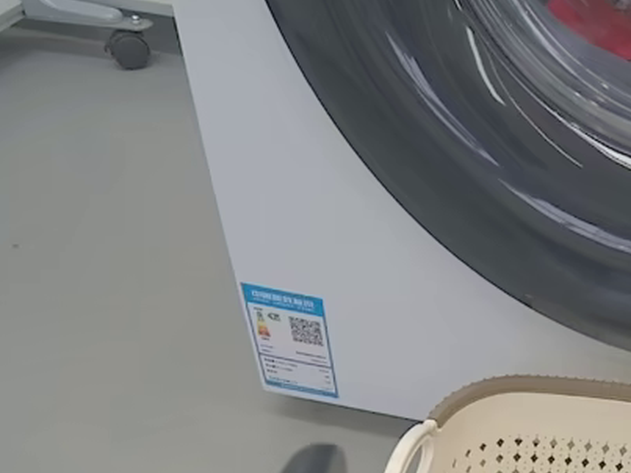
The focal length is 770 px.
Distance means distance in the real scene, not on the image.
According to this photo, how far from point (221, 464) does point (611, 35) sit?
0.44m

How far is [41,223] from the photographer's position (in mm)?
985

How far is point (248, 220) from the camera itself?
580mm

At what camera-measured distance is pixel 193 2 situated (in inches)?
19.84

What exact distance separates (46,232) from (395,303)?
0.54 m

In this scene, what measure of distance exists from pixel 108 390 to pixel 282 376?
17.5 cm

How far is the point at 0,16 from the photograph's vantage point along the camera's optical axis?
4.326ft

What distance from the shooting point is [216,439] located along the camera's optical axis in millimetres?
672

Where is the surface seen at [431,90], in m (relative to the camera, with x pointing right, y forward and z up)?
(0.062, 0.426, 0.077)

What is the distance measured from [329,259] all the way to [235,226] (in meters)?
0.07

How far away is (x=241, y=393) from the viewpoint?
2.350 ft

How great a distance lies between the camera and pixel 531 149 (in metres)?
0.41

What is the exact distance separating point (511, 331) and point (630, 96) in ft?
0.62

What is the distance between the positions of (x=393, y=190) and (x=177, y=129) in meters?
0.76

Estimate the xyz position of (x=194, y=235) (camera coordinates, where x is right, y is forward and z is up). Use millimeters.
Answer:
(-130, 937, -3)

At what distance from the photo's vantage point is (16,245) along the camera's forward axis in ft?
3.11

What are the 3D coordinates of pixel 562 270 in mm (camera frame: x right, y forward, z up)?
(129, 394, -15)

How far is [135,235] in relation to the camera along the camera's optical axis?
0.95m
